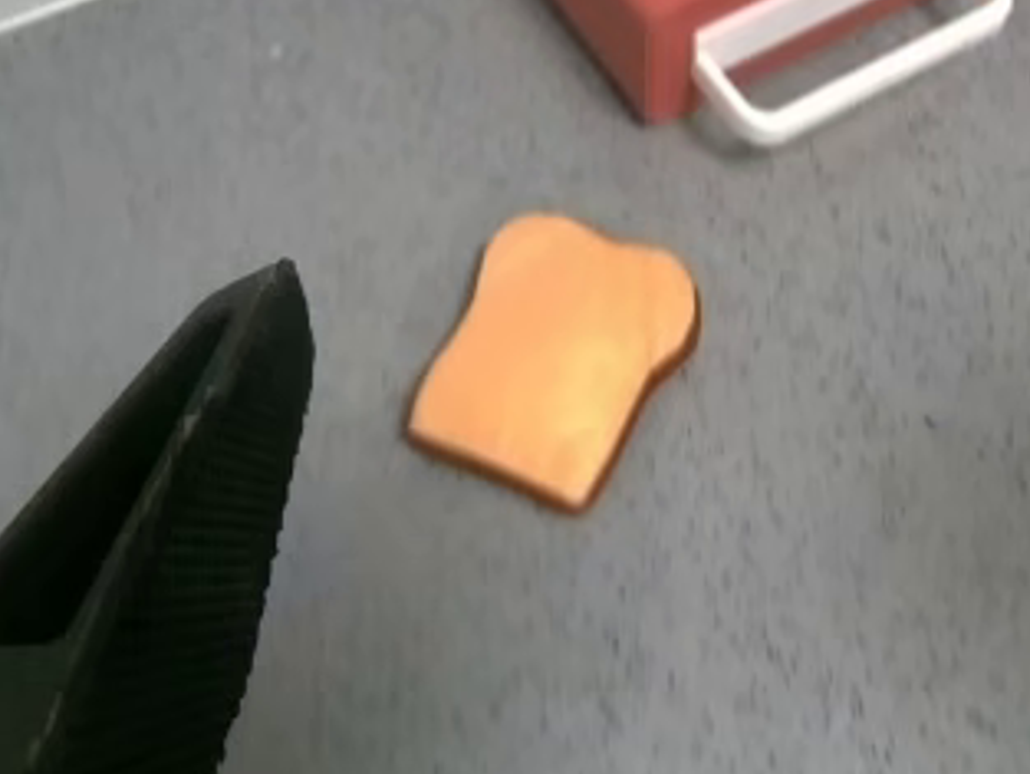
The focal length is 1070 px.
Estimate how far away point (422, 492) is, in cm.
42.7
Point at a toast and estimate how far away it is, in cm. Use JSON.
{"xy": [584, 317], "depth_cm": 43.5}
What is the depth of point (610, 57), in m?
0.496
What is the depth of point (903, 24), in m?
0.534
